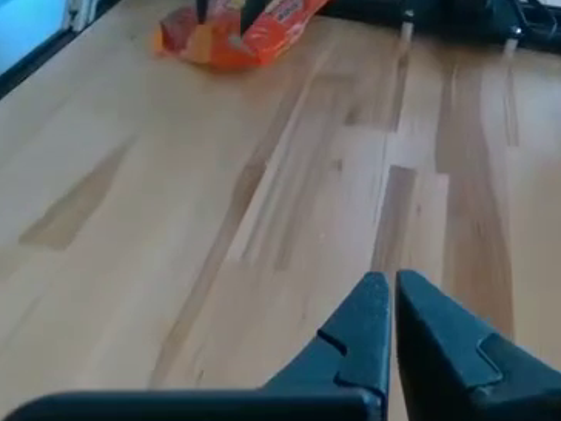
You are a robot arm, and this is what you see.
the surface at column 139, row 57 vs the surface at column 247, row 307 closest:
surface at column 247, row 307
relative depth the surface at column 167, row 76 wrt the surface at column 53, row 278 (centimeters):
14.7
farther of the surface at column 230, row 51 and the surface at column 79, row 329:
surface at column 230, row 51
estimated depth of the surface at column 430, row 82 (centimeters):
44.8
